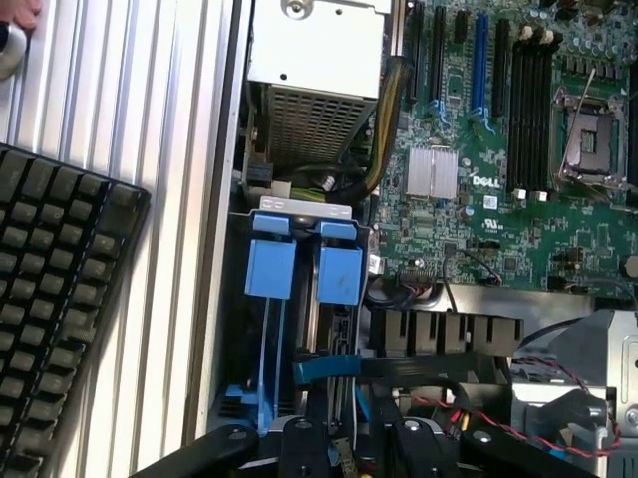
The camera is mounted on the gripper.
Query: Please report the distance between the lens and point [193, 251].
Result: 334 millimeters
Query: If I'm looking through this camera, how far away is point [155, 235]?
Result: 331 millimeters
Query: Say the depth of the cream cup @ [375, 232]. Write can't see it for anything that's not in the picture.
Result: can't see it
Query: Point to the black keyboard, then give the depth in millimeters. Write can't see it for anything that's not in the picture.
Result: [51, 299], 285 millimeters
